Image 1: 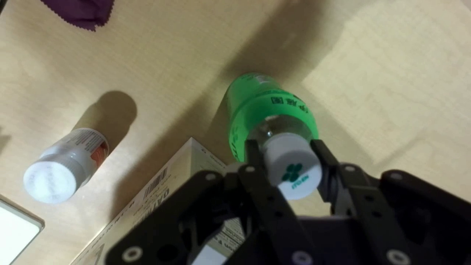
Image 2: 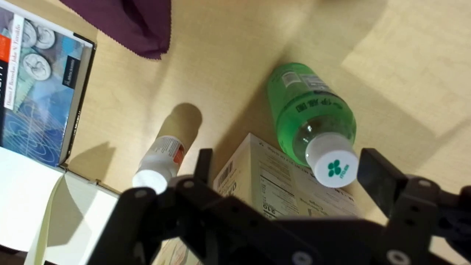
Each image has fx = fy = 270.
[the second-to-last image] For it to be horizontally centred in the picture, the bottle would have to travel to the right.
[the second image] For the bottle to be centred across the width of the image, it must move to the left.
